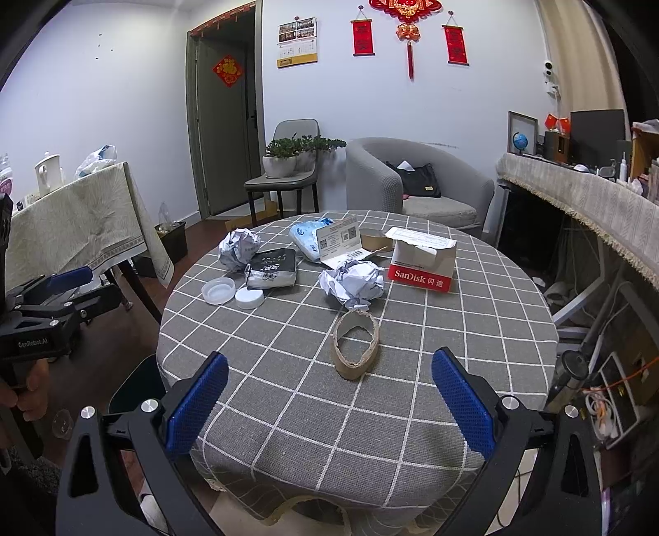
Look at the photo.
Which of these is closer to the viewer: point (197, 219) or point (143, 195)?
It's point (143, 195).
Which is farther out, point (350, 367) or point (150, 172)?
Farther: point (150, 172)
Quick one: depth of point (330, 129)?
That's 1.56 metres.
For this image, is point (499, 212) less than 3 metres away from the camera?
Yes.
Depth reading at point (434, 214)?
Its depth is about 1.05 metres.
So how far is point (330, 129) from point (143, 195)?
approx 1.59 metres
